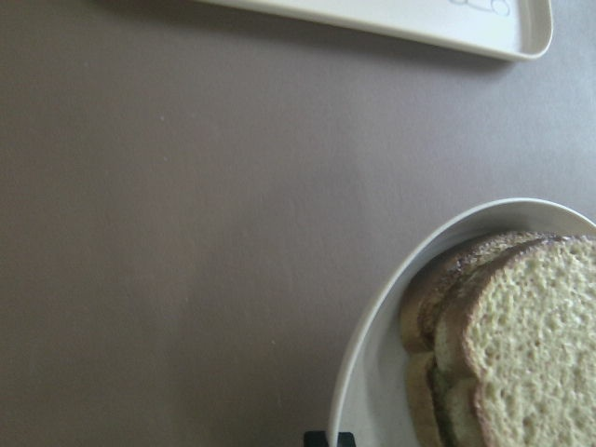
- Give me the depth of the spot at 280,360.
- 19.6 centimeters
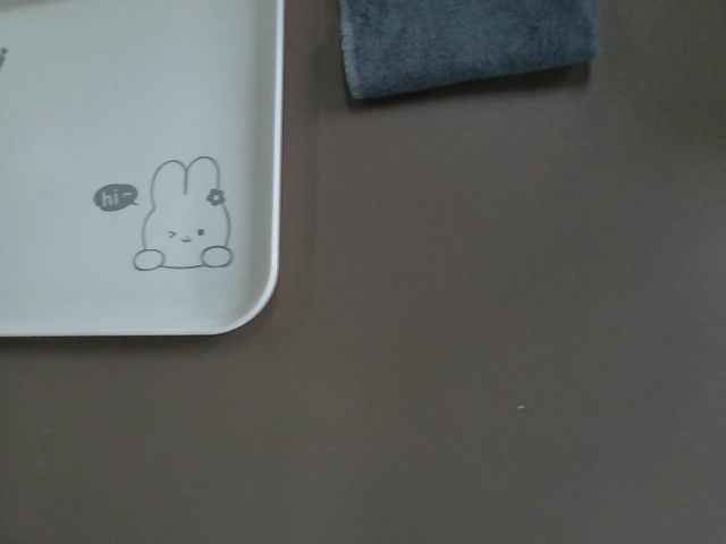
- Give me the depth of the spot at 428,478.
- 25.4 centimeters
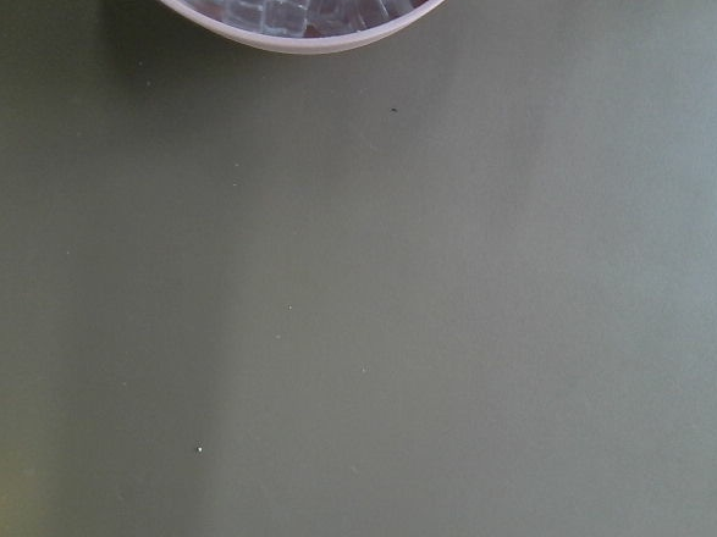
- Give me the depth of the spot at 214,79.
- 33.0 centimeters
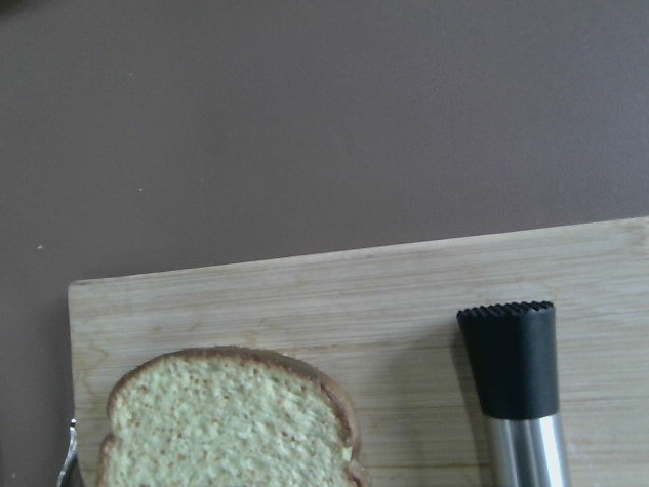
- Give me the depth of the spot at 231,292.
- 20.8 centimeters
